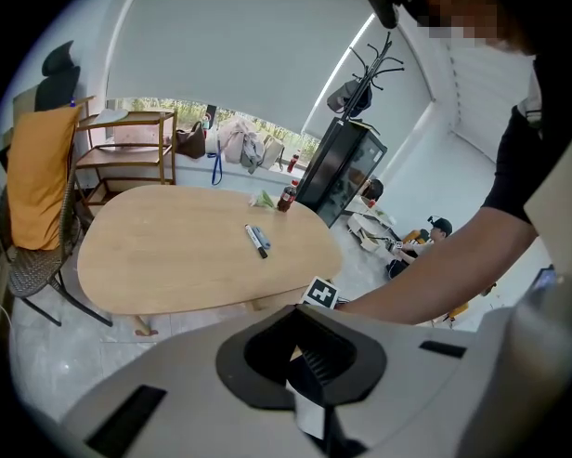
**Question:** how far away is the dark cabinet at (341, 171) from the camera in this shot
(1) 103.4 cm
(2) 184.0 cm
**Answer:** 1

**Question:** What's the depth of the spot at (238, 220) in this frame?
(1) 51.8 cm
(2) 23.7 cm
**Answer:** 1

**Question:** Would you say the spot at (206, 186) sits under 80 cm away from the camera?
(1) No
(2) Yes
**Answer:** 1

